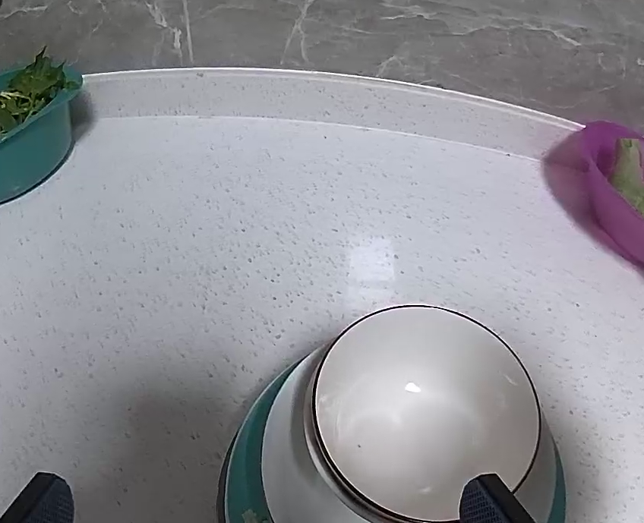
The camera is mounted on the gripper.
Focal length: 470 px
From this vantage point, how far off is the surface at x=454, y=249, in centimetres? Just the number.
38
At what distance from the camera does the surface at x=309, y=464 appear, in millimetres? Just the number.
175
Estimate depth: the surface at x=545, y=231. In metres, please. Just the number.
0.41
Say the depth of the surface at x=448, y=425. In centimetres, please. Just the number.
22
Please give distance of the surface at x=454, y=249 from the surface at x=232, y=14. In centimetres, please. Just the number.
30
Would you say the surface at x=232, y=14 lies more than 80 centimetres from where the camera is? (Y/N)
N
